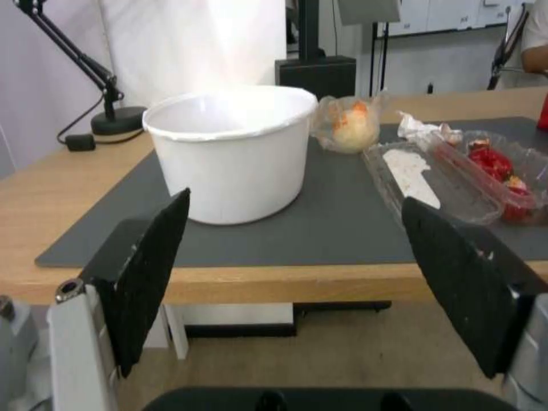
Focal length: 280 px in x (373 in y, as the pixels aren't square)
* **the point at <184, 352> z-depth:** 118 centimetres
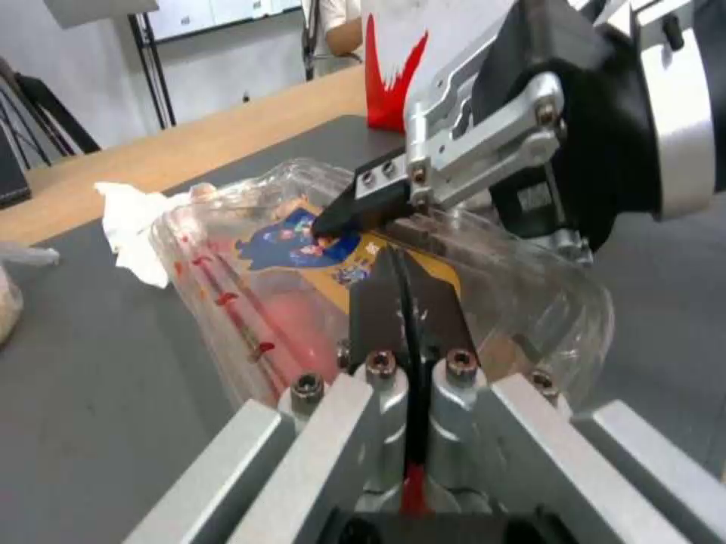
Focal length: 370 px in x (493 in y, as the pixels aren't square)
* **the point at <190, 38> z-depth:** 237 centimetres
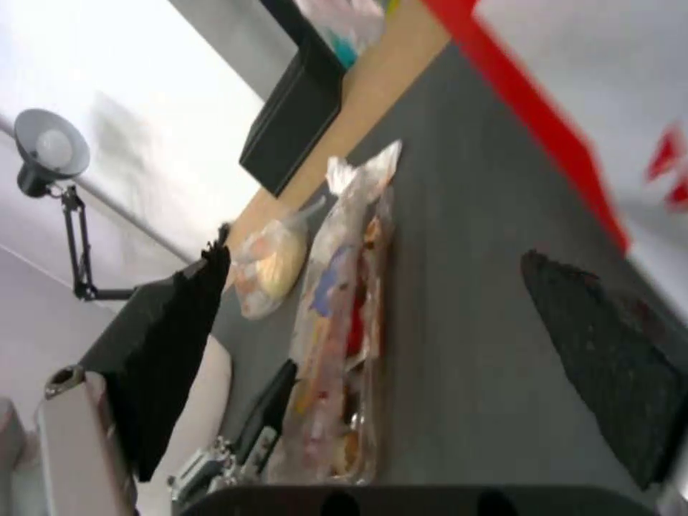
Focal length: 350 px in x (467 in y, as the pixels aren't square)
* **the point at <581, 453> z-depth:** 15 centimetres
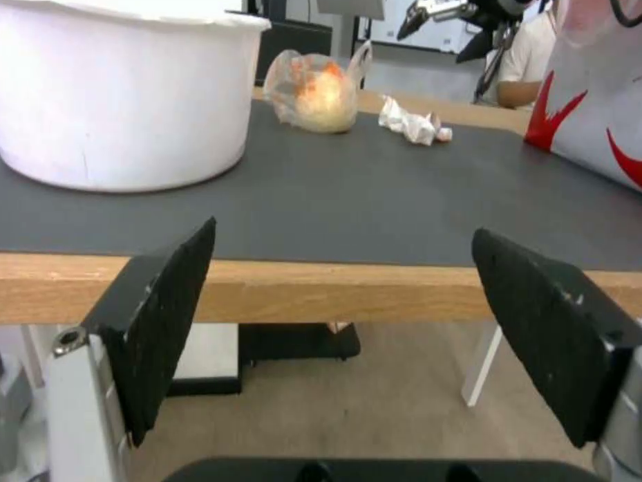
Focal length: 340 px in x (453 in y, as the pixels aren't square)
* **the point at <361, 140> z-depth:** 43 centimetres
